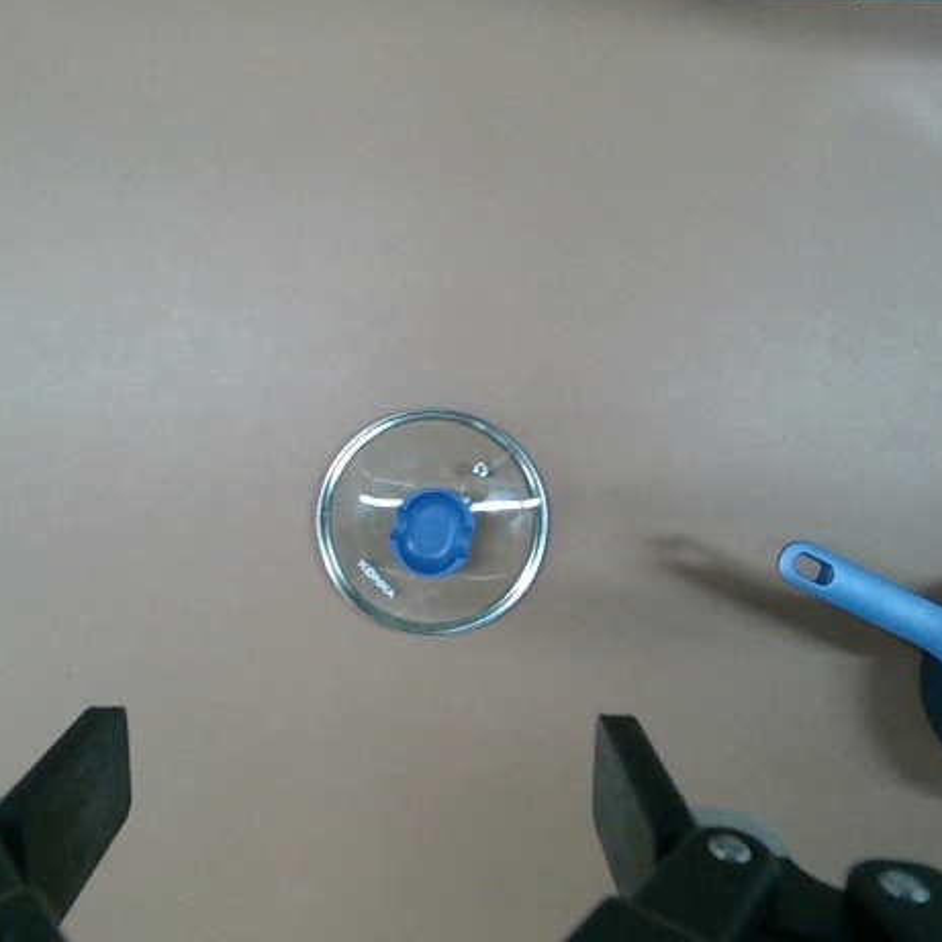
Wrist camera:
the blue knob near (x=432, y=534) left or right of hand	right
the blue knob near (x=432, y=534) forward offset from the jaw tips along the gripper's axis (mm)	379
